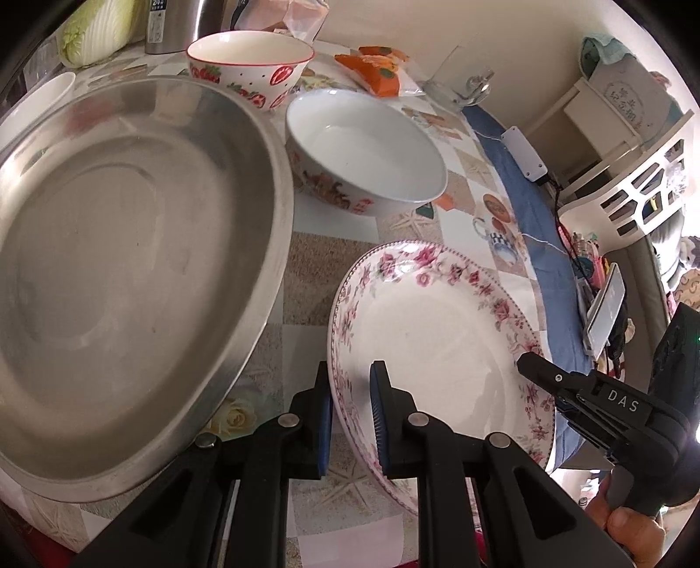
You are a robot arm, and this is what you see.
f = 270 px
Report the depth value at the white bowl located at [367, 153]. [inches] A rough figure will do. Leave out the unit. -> 7
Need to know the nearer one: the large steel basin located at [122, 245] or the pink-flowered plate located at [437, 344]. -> large steel basin
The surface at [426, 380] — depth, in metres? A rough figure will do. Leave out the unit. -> 0.16
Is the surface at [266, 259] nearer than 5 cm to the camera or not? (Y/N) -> N.
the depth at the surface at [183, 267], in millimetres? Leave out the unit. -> 109
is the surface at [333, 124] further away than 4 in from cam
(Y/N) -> Y.
